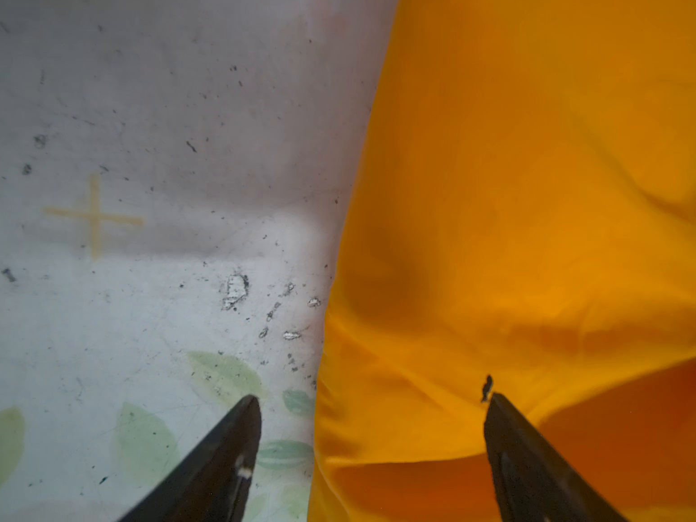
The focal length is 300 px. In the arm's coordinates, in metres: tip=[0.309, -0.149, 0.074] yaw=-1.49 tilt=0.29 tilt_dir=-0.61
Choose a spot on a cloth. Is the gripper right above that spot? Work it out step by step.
Cloth: pixel (579, 245)
Going straight down, the gripper lands at: (347, 317)
Offset right in the picture ≈ 0.094 m
Offset up in the picture ≈ 0.041 m
Picture right, in the arm's axes = (cos(yaw), sin(yaw)) = (cos(-1.49), sin(-1.49)) = (0.081, -0.997)
Picture up, in the arm's axes = (-sin(yaw), cos(yaw)) = (0.997, 0.081)
Move = offset right · picture right + offset up · picture up = 0.094 · (0.081, -0.997) + 0.041 · (0.997, 0.081) = (0.048, -0.090) m
Target = tip + move = (0.309, -0.149) + (0.048, -0.090) = (0.357, -0.239) m
Length of the move = √(0.048² + (-0.090)²) = 0.102 m
Lined up (within 0.02 m)? 0.102 ≥ 0.02, so no
